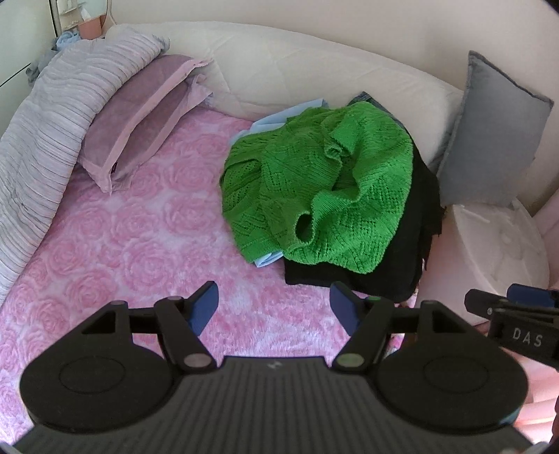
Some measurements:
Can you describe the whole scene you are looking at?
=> I'm looking down at a bed with a pink patterned cover, where a crumpled green garment lies on top of dark fabric. Pillows or cushions lie on the left and a long pale padded roll runs along the far side. My black gripper is in view along the bottom edge.
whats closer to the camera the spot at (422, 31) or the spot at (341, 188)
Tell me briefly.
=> the spot at (341, 188)
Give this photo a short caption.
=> Clothes piled on a pink bed
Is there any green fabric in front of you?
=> Yes, a piece of green fabric is lying on the bed.
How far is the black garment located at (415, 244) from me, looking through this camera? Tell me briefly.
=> 41.5 cm, roughly.
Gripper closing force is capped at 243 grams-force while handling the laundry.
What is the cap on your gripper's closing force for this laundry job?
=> My closing force is capped at 243 grams-force.
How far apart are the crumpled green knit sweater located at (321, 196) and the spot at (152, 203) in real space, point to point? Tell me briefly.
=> roughly 40.6 cm
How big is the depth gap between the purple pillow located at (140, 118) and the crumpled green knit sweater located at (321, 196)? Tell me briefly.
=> Roughly 16.9 cm.
